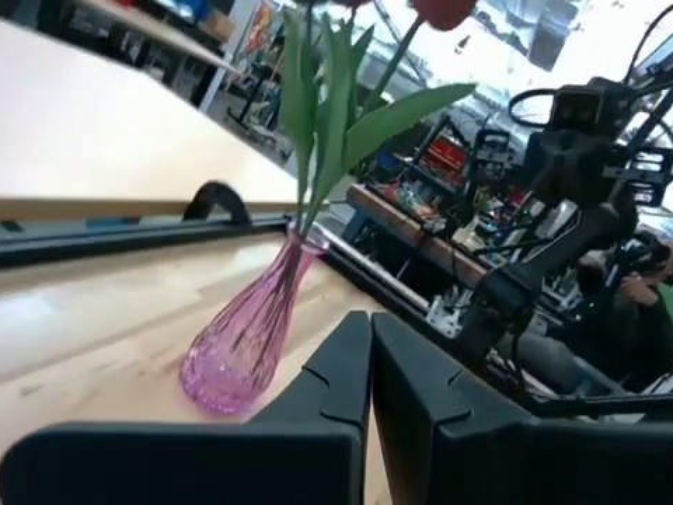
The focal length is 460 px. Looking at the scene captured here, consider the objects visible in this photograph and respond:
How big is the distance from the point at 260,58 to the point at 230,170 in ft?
15.632

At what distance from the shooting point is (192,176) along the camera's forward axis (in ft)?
2.605

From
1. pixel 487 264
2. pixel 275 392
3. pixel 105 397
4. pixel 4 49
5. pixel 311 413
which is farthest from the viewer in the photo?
pixel 487 264

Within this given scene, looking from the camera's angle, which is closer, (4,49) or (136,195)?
(136,195)

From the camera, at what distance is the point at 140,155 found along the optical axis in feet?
2.423

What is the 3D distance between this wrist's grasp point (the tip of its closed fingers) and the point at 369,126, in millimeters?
175

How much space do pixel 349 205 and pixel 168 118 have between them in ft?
3.019

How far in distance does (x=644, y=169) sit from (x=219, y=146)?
2.927ft

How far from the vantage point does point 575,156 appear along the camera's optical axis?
1.366 ft

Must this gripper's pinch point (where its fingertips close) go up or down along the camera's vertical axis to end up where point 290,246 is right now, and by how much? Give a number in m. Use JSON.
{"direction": "up", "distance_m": 0.024}

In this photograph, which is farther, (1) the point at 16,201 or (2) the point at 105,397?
(1) the point at 16,201

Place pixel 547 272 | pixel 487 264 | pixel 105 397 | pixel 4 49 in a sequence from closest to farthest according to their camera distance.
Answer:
pixel 105 397 → pixel 547 272 → pixel 4 49 → pixel 487 264

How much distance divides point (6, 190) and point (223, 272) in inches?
9.07

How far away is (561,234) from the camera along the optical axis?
0.690 m

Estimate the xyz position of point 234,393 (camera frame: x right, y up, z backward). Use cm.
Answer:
(-7.5, -10.4, -33.2)

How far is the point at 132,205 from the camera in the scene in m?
0.583

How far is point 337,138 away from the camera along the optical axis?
0.274 metres

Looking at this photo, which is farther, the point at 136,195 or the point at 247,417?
the point at 136,195

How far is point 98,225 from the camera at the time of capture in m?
0.553

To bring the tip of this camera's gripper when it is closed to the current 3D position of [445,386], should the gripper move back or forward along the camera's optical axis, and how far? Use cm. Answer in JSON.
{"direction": "back", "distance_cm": 4.0}

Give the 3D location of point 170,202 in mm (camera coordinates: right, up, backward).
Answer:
(-238, 71, -647)

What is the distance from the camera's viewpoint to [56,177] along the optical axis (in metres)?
0.519

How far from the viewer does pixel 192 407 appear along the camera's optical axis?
0.326 m

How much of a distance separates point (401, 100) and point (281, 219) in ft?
1.810

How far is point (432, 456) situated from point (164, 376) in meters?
0.316

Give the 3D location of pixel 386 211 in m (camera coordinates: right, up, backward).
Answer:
(0.194, 0.161, -1.784)

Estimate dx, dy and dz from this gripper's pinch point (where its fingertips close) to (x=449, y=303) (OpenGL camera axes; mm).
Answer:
(204, -77, -750)
